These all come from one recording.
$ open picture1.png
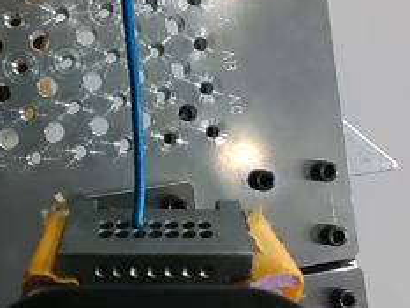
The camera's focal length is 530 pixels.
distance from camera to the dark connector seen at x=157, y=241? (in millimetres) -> 109
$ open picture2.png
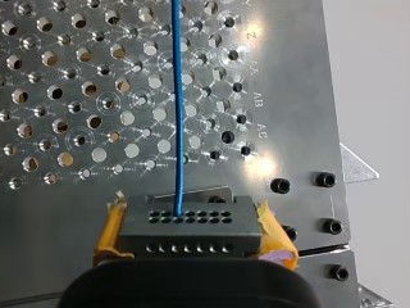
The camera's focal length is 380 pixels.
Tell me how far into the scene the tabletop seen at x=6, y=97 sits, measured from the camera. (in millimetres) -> 221
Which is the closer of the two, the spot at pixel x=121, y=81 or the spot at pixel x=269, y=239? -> spot at pixel x=269, y=239
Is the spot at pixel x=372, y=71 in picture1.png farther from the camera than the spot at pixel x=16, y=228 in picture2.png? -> yes
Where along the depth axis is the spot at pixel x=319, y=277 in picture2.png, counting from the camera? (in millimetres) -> 251
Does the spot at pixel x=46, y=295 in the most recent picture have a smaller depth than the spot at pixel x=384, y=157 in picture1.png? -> yes
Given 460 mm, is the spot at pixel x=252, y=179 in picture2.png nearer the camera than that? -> yes
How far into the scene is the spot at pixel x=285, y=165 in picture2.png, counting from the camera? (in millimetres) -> 249
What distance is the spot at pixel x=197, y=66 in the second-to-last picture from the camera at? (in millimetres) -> 240
